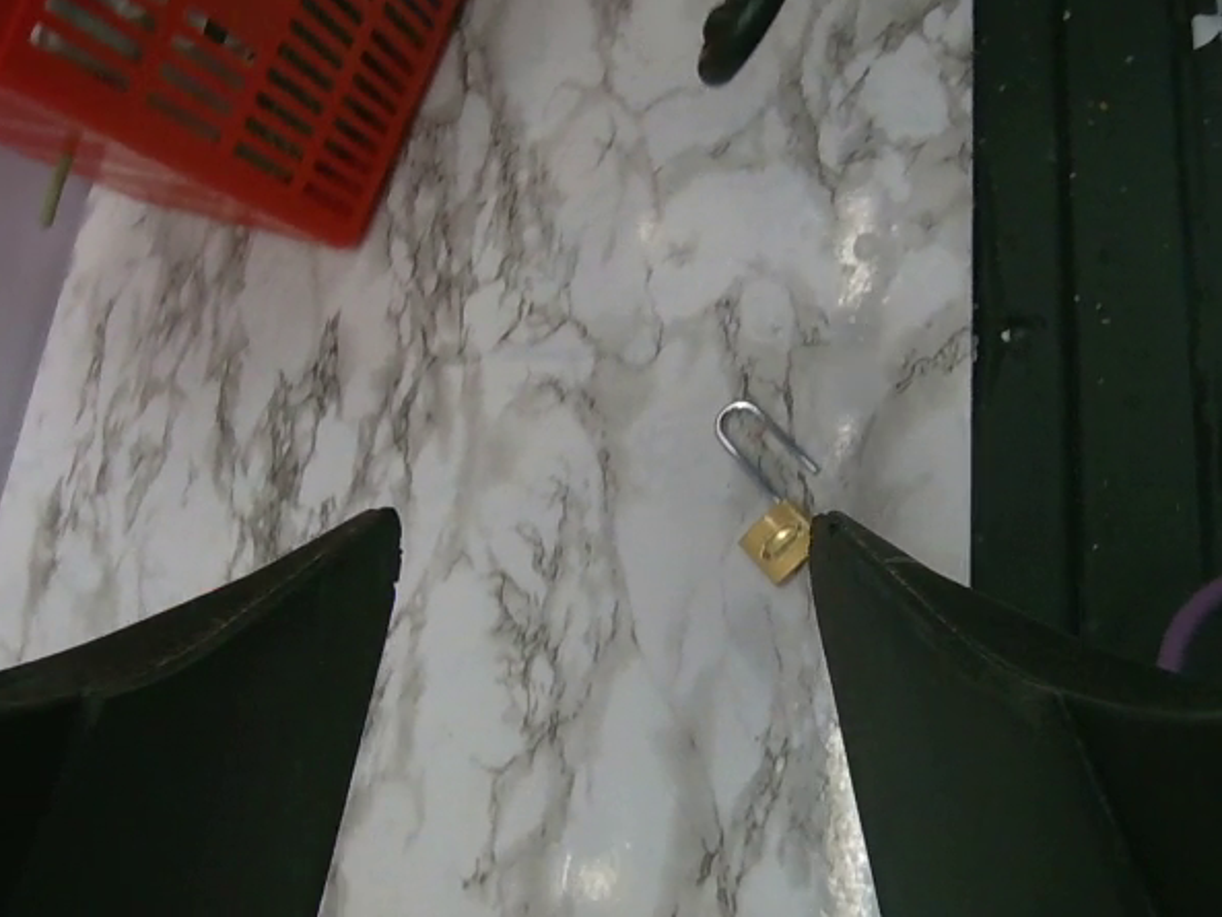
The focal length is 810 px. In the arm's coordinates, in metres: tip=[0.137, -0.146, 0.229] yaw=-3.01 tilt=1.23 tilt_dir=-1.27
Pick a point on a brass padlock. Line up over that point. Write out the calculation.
Brass padlock: pixel (777, 545)
Going straight down, the gripper lands at: (852, 623)
Error right in the picture ≈ -0.026 m
Error up in the picture ≈ 0.034 m
Picture right, in the arm's axes = (cos(yaw), sin(yaw)) = (cos(-3.01), sin(-3.01)) = (-0.991, -0.131)
Picture up, in the arm's axes = (-sin(yaw), cos(yaw)) = (0.131, -0.991)
Move = error right * picture right + error up * picture up = -0.026 * (-0.991, -0.131) + 0.034 * (0.131, -0.991) = (0.030, -0.030) m
New position = tip + move = (0.137, -0.146) + (0.030, -0.030) = (0.167, -0.176) m
Distance to move = sqrt(0.030^2 + (-0.030)^2) = 0.042 m
Lined up to begin with (within 0.02 m)? 0.042 >= 0.02, so no
